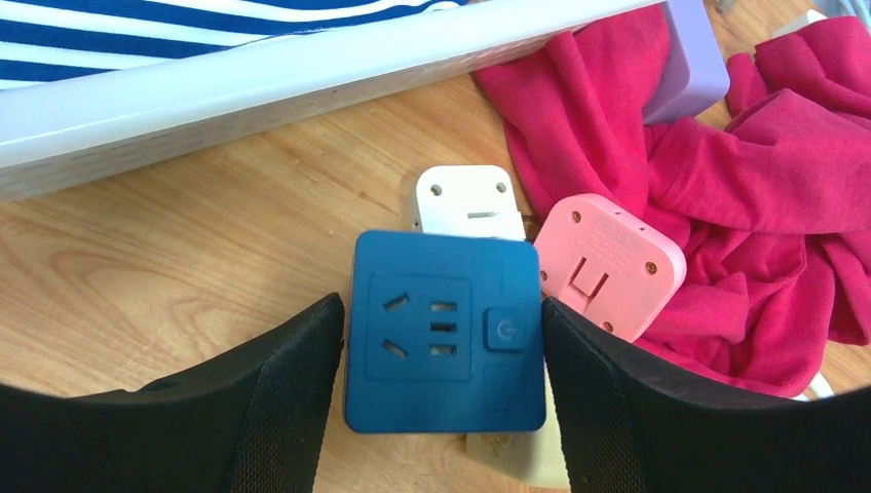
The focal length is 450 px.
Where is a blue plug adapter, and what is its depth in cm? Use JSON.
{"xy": [446, 358], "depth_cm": 12.2}
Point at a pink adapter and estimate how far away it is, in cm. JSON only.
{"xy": [612, 262], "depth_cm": 19.7}
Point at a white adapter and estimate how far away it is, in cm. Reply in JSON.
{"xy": [463, 202], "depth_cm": 21.5}
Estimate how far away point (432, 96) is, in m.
0.240
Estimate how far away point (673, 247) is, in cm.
18.6
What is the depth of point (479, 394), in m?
0.122
